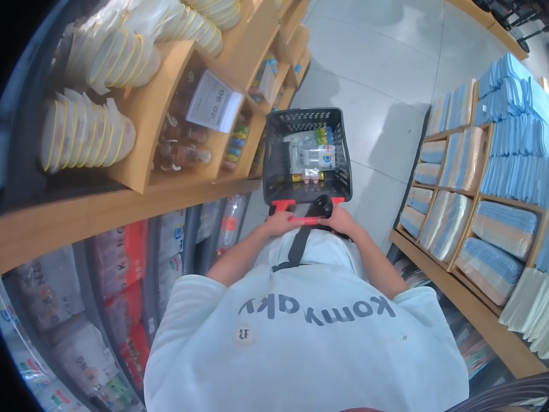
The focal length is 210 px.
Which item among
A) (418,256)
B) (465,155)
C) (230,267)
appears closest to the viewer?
(230,267)

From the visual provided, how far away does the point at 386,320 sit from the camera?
0.829 ft

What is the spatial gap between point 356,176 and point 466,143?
0.834 meters

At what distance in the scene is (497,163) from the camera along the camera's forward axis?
1.507ft

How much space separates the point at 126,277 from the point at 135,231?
17.2 centimetres

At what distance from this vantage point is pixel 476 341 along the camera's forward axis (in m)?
0.383

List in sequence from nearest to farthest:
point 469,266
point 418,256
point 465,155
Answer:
point 469,266 → point 465,155 → point 418,256

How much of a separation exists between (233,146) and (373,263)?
872 mm

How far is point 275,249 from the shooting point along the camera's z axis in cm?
53.6

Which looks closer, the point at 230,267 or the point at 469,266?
the point at 230,267

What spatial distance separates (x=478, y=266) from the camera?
1.513 ft

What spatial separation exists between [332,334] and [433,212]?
1028 millimetres

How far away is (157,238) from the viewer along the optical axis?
0.711 m

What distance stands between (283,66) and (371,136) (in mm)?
804

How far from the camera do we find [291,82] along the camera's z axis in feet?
4.357

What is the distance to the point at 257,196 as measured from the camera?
1.711m

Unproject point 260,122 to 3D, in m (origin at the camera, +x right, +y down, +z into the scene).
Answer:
(-0.080, -0.438, 1.065)

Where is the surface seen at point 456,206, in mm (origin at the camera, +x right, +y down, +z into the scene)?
(811, -6, 695)

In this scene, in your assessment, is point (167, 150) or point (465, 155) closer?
point (167, 150)

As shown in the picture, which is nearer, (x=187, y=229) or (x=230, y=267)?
(x=230, y=267)

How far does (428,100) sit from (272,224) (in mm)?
1563

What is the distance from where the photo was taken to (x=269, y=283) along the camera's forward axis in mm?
368

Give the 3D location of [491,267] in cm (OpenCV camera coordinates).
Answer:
(68.9, 19.3, 38.5)
